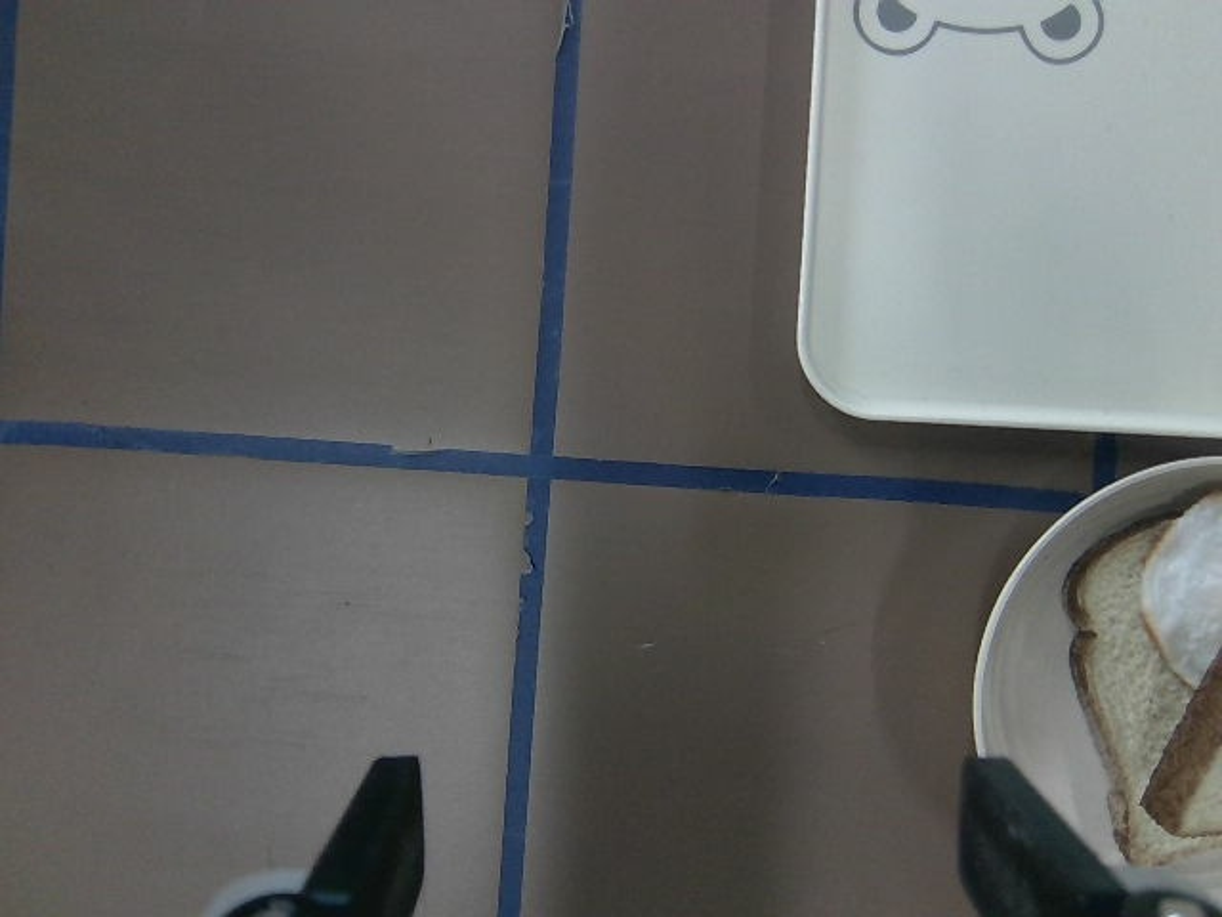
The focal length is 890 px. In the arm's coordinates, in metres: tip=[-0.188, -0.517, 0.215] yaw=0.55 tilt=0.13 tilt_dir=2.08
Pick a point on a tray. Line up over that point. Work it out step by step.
Tray: at (1012, 239)
Spot straight below the gripper: (647, 603)
Error right in the picture ~ 0.157 m
Error up in the picture ~ 0.151 m
Picture right, in the arm's axes = (cos(yaw), sin(yaw)) = (cos(0.55), sin(0.55)) = (0.853, 0.523)
Picture up, in the arm's axes = (-sin(yaw), cos(yaw)) = (-0.523, 0.853)
Move = error right * picture right + error up * picture up = 0.157 * (0.853, 0.523) + 0.151 * (-0.523, 0.853) = (0.055, 0.211) m
New position = tip + move = (-0.188, -0.517) + (0.055, 0.211) = (-0.133, -0.306) m
Distance to move = sqrt(0.055**2 + 0.211**2) = 0.218 m
Lined up to begin with (within 0.02 m)? 0.218 >= 0.02, so no
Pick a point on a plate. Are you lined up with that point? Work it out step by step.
Plate: at (1028, 717)
Spot straight below the gripper: (647, 603)
Error right in the picture ~ 0.159 m
Error up in the picture ~ -0.051 m
Picture right, in the arm's axes = (cos(yaw), sin(yaw)) = (cos(0.55), sin(0.55)) = (0.853, 0.523)
Picture up, in the arm's axes = (-sin(yaw), cos(yaw)) = (-0.523, 0.853)
Move = error right * picture right + error up * picture up = 0.159 * (0.853, 0.523) + (-0.051) * (-0.523, 0.853) = (0.162, 0.040) m
New position = tip + move = (-0.188, -0.517) + (0.162, 0.040) = (-0.026, -0.477) m
Distance to move = sqrt(0.162**2 + 0.040**2) = 0.167 m
Lined up (within 0.02 m)? 0.167 >= 0.02, so no
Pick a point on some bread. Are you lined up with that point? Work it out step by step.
Bread: at (1135, 702)
Spot straight below the gripper: (647, 603)
Error right in the picture ~ 0.197 m
Error up in the picture ~ -0.041 m
Picture right, in the arm's axes = (cos(yaw), sin(yaw)) = (cos(0.55), sin(0.55)) = (0.853, 0.523)
Picture up, in the arm's axes = (-sin(yaw), cos(yaw)) = (-0.523, 0.853)
Move = error right * picture right + error up * picture up = 0.197 * (0.853, 0.523) + (-0.041) * (-0.523, 0.853) = (0.189, 0.068) m
New position = tip + move = (-0.188, -0.517) + (0.189, 0.068) = (0.001, -0.449) m
Distance to move = sqrt(0.189**2 + 0.068**2) = 0.201 m
Lined up (within 0.02 m)? 0.201 >= 0.02, so no
